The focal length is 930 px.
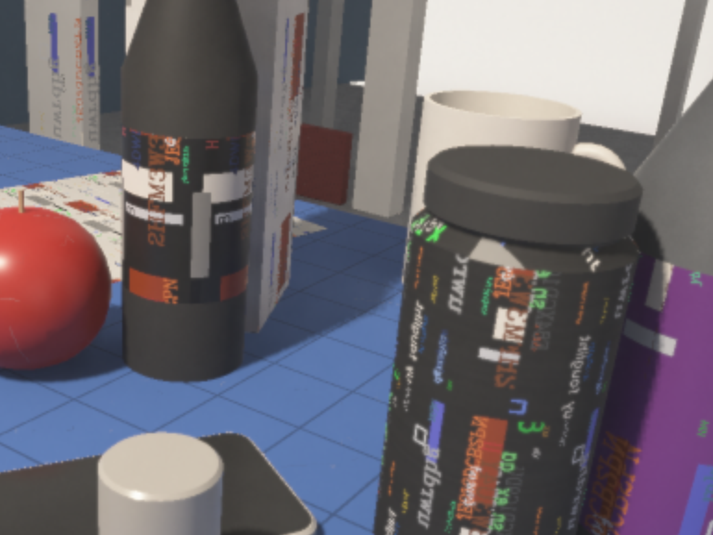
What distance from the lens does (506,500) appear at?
273 mm

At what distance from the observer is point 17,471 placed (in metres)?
0.332

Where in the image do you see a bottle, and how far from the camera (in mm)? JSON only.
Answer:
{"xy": [187, 132], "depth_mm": 389}

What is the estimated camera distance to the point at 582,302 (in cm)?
25.5

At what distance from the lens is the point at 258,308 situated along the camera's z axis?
0.483 metres

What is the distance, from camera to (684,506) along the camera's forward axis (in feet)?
0.987

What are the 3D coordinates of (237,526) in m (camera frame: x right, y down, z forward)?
(-0.041, 0.089, 0.315)

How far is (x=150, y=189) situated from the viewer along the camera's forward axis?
0.399 metres

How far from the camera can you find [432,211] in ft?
0.877

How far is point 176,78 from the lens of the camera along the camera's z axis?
382 millimetres

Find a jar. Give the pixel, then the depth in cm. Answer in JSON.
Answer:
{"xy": [500, 374], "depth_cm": 26.0}

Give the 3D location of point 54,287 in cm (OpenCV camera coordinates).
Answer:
(-13.0, 0.9, 39.2)
